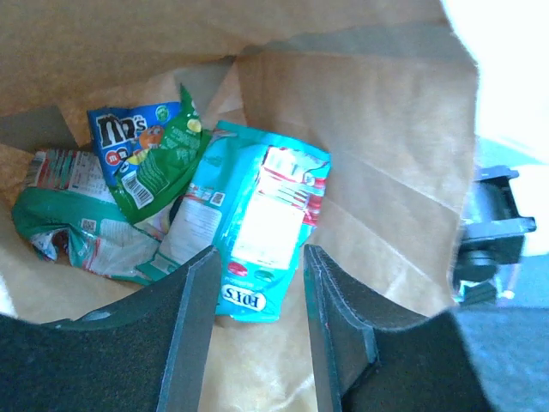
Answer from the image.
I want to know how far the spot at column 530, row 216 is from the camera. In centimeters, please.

About 25.2 cm.

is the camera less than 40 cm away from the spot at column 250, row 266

Yes.

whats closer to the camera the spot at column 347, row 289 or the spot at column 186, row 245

The spot at column 347, row 289.

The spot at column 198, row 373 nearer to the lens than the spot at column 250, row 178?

Yes.

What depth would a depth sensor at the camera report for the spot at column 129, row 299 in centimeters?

About 8.7 cm.

